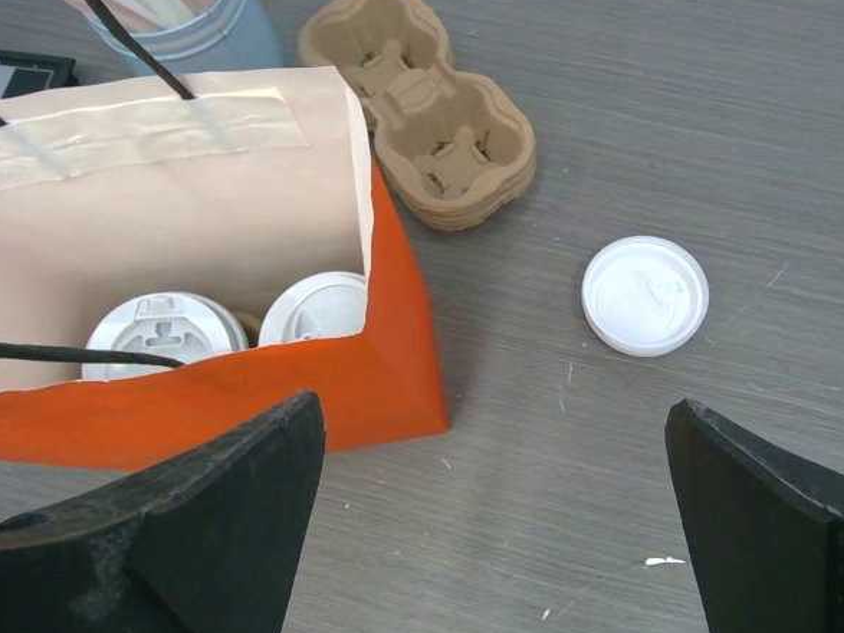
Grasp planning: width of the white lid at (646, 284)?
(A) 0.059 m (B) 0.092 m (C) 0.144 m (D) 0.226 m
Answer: (B) 0.092 m
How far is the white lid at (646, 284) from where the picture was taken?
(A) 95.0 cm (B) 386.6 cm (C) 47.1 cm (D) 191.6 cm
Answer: (C) 47.1 cm
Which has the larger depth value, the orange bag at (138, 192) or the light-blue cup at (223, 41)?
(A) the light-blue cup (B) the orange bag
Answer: (A) the light-blue cup
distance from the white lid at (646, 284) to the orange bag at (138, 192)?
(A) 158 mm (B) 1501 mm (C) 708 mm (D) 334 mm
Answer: (D) 334 mm
